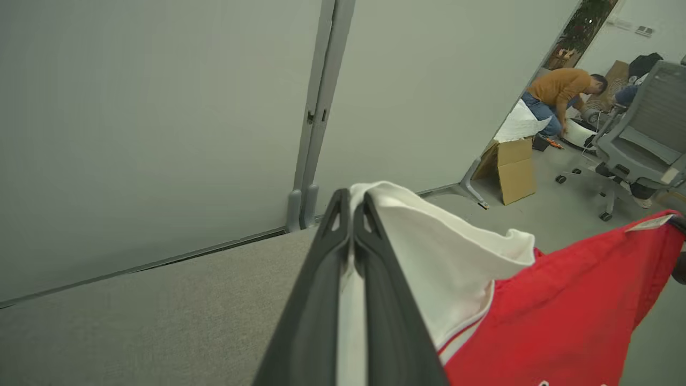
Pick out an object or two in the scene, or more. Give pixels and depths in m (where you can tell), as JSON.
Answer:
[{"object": "office chair", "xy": [637, 139]}, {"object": "cardboard box", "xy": [512, 169], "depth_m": 1.232}, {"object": "crouching person", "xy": [562, 94], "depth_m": 1.842}]

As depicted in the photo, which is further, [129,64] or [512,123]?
[512,123]

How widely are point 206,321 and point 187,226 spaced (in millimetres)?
329

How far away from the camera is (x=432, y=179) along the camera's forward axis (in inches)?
39.46

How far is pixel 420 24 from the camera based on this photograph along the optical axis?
0.54 meters

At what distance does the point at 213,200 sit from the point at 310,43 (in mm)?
377

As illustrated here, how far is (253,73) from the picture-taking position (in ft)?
1.45

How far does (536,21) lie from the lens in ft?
2.32

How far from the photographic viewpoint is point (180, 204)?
0.53 metres

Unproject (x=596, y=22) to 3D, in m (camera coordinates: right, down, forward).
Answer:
(2.312, -1.486, 2.207)

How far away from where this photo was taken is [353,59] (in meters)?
0.52

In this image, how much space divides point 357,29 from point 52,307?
602mm

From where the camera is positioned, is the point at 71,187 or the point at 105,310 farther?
the point at 71,187

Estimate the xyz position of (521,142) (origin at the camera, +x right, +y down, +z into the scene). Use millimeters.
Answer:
(871, -209, 1241)

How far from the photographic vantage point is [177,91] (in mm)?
399

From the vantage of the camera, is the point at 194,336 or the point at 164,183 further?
the point at 164,183

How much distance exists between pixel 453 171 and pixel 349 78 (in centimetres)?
68.4

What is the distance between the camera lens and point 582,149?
75.02 inches
